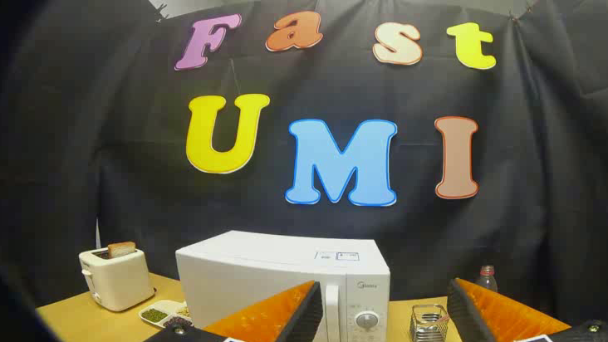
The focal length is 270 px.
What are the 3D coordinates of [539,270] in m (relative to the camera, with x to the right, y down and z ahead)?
(0.666, 0.351, 0.527)

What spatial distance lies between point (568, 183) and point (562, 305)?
405 mm

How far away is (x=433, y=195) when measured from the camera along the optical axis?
0.73 meters

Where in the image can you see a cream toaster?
(115, 277)

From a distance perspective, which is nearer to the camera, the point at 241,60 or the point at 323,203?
the point at 323,203

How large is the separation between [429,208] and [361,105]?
42.7 centimetres

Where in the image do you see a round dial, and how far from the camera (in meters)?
(366, 320), 0.385 meters

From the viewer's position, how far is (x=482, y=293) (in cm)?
10.5

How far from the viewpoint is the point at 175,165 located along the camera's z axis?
0.92m

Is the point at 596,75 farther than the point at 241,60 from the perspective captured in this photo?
No

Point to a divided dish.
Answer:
[163, 314]

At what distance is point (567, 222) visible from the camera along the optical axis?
45.1cm

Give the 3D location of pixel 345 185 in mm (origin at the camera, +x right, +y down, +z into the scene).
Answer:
(123, 49, 801)

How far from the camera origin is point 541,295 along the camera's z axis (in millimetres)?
498

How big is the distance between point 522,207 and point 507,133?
0.28m

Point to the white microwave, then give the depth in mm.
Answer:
(271, 264), 433 mm

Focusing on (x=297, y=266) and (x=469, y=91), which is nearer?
(x=297, y=266)

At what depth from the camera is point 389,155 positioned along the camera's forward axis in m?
0.79

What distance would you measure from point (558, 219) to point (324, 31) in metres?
1.09

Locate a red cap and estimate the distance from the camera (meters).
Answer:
(487, 271), 0.408 meters

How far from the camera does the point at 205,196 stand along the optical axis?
88.4 cm

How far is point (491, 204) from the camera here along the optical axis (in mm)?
668

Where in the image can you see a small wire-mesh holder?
(429, 326)
